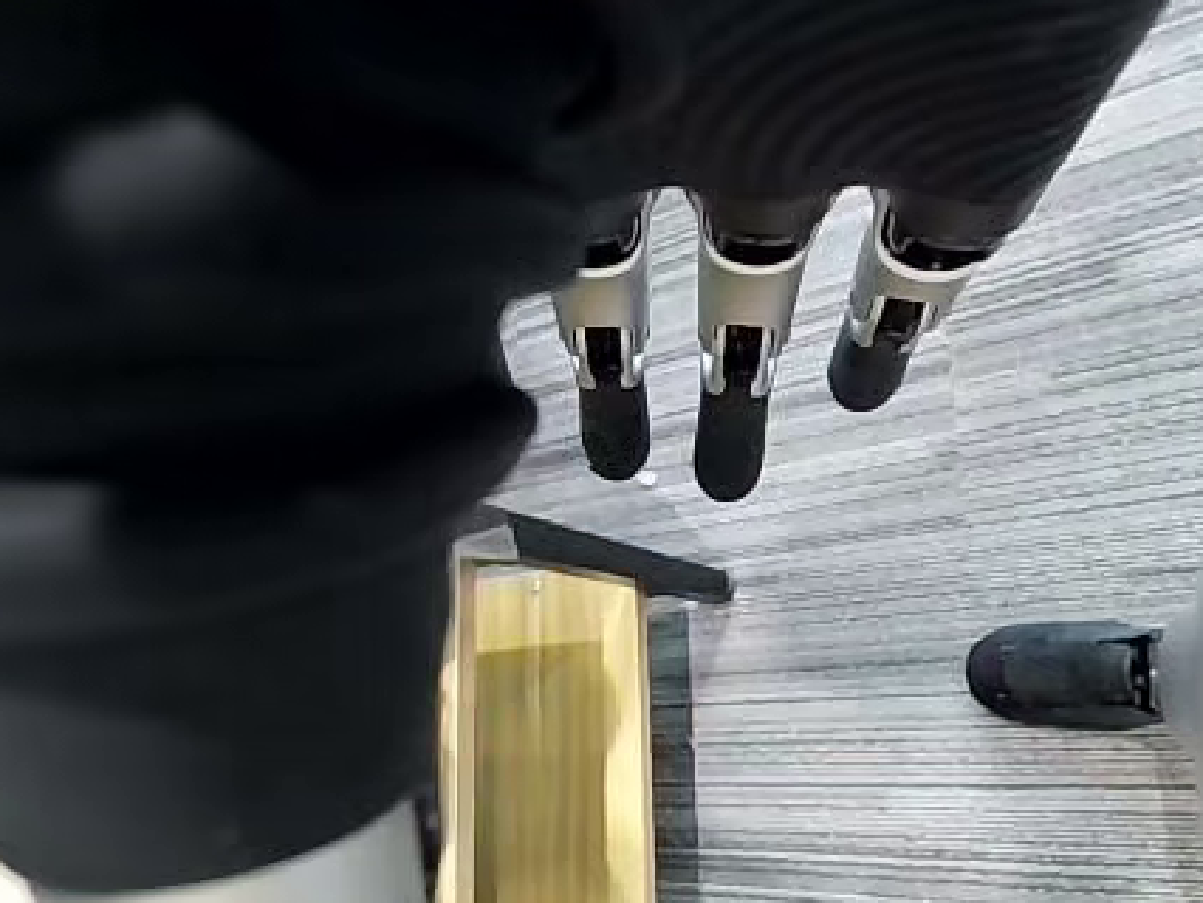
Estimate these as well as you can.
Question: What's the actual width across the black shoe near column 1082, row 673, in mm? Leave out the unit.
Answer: 63

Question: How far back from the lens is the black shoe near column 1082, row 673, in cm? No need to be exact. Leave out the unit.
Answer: 50

